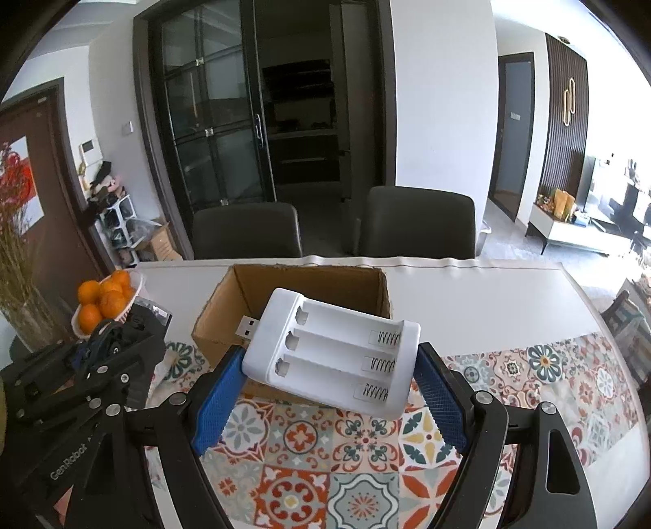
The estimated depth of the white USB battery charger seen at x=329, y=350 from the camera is 11.1 centimeters.
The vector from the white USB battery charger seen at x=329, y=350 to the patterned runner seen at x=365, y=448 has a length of 26.9 centimeters.
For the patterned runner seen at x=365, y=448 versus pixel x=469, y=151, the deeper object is pixel x=469, y=151.
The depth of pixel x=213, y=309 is 31.9 centimeters.
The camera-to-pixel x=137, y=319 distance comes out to 12.0 centimeters.
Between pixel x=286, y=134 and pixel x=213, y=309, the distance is 310.2 centimeters.
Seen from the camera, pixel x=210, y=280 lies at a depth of 60.2 centimeters.
